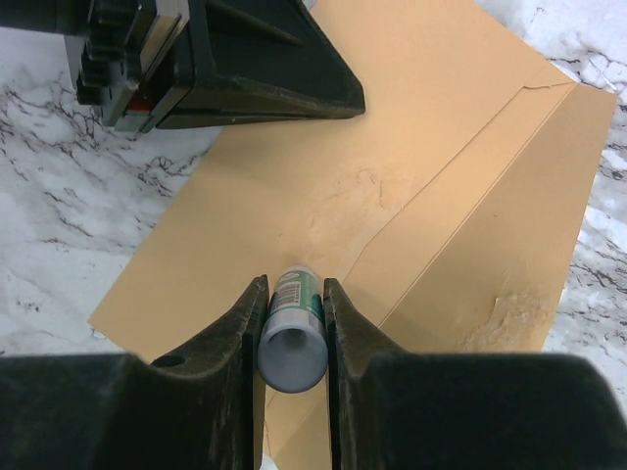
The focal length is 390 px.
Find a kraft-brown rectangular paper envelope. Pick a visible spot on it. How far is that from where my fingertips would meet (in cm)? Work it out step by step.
Where the fingertips would meet: pixel (301, 288), depth: about 14.9 cm
Kraft-brown rectangular paper envelope: pixel (438, 201), depth: about 17.1 cm
Ahead = object depth - fingertip depth = 17.1 - 14.9 = 2.2 cm
Right of the fingertips: about 6.0 cm
Down from the fingertips: about -3.6 cm
Straight-line distance = sqrt(ahead^2 + right^2 + down^2) = sqrt(2.2^2 + 6.0^2 + (-3.6)^2) = 7.3 cm
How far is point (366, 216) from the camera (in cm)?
17.3
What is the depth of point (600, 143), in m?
0.166
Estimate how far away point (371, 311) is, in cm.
17.6
